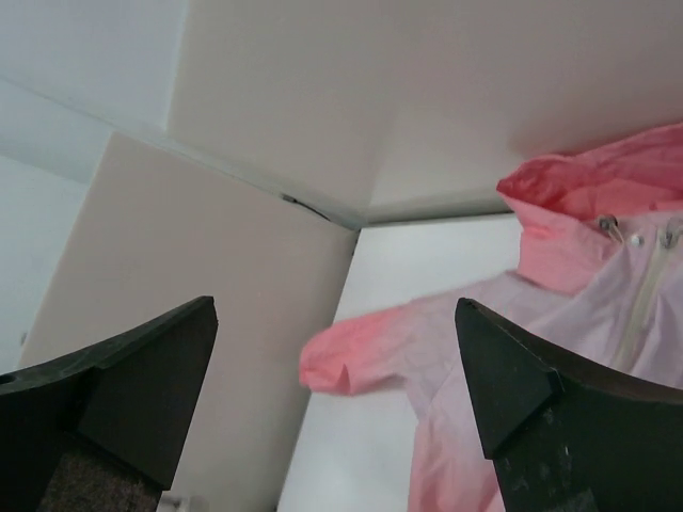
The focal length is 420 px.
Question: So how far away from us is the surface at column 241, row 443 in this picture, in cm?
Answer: 92.2 centimetres

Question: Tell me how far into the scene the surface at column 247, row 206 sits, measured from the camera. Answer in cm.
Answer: 91.9 centimetres

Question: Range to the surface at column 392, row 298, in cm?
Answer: 81.1 centimetres

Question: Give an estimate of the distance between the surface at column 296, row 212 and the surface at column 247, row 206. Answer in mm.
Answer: 116 millimetres

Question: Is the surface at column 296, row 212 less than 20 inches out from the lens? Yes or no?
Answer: no

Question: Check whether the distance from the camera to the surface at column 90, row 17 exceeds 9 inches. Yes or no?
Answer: yes

